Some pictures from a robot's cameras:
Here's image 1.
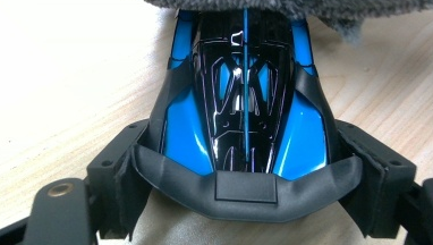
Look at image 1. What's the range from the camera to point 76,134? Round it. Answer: roughly 11 centimeters
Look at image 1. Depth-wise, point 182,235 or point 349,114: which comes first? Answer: point 182,235
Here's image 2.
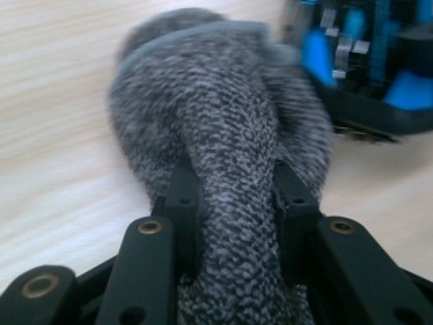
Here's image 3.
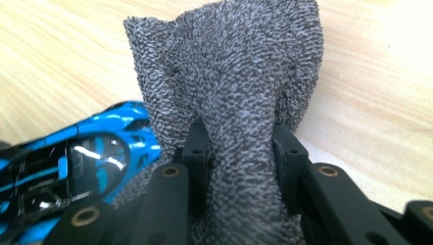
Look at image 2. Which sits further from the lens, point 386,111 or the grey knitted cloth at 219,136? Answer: point 386,111
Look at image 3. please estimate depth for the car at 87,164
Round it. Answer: roughly 12 centimeters
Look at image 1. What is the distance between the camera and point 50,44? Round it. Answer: roughly 14 centimeters
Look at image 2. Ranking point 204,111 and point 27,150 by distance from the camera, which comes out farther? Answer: point 27,150
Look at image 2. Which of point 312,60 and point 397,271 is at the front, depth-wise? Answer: point 397,271
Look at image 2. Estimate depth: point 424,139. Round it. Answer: roughly 14 centimeters
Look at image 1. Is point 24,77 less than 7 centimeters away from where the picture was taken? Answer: no
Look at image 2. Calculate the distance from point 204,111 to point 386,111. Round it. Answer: roughly 7 centimeters
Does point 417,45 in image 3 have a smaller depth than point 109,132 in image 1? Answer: no
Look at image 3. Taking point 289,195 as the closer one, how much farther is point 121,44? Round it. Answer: roughly 12 centimeters
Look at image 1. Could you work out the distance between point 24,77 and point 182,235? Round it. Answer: roughly 12 centimeters
